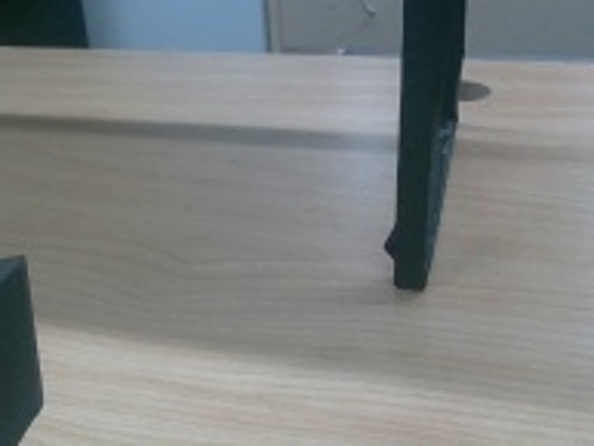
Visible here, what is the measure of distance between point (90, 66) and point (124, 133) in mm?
206

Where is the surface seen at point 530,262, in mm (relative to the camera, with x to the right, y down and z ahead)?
(102, 18, 291)

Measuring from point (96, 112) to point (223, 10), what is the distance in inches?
48.33

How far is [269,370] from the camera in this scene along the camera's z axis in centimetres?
23.6

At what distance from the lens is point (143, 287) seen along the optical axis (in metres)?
0.286

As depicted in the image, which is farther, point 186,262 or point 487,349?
point 186,262

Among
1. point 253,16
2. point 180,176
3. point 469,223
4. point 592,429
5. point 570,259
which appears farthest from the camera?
point 253,16

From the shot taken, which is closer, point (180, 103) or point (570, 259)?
point (570, 259)

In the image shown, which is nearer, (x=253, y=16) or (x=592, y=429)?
(x=592, y=429)

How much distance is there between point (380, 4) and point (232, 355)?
1438 millimetres

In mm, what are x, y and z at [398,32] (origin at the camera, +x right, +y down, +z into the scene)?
(238, -446, 1572)

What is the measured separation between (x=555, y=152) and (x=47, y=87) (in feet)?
1.355

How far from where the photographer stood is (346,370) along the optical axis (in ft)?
0.768

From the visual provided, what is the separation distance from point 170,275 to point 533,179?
203mm

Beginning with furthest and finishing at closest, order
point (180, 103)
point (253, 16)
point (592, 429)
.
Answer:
point (253, 16) → point (180, 103) → point (592, 429)

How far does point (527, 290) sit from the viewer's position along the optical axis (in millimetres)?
272

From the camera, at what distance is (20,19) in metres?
1.553

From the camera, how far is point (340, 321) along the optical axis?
260 millimetres

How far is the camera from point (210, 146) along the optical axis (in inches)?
17.08

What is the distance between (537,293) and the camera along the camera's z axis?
271 millimetres

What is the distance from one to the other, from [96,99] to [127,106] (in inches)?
1.44

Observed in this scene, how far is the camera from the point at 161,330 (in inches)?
10.20

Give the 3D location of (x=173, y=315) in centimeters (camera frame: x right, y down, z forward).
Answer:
(-4.9, 3.7, 26.7)
